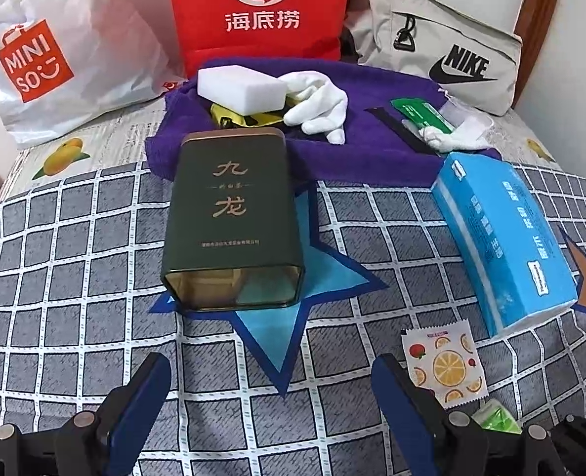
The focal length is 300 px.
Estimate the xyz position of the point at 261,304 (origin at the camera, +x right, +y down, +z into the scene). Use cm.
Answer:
(-2.1, 4.5, 20.1)

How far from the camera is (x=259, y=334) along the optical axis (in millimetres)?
193

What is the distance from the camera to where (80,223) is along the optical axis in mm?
225

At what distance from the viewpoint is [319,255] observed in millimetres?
231

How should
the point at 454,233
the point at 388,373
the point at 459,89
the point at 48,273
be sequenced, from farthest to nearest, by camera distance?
the point at 459,89, the point at 454,233, the point at 48,273, the point at 388,373

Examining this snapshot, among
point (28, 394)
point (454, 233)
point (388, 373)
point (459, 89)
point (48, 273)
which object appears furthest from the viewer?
point (459, 89)

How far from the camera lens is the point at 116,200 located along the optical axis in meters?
0.24

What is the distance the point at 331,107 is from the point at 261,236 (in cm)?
19.4

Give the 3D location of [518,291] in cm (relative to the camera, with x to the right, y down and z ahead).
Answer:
(16.0, 3.1, 16.8)

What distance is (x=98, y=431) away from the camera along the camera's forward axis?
0.182 ft

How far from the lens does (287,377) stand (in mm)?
176

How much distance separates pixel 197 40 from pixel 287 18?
0.404 feet

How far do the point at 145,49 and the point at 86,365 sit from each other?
36.8 cm

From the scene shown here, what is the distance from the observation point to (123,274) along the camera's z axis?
207 mm

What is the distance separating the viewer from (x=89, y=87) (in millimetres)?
269

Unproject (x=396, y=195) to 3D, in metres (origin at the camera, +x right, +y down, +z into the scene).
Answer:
(0.098, -0.042, 0.275)

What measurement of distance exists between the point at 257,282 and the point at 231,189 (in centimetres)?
5.8

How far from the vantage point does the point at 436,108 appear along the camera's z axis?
0.36m

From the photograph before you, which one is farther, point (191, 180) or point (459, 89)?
point (459, 89)

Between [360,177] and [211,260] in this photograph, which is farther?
[360,177]

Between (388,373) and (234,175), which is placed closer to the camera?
(388,373)

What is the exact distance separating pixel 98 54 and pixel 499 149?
0.54 meters

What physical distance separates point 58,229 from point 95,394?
15.9 cm
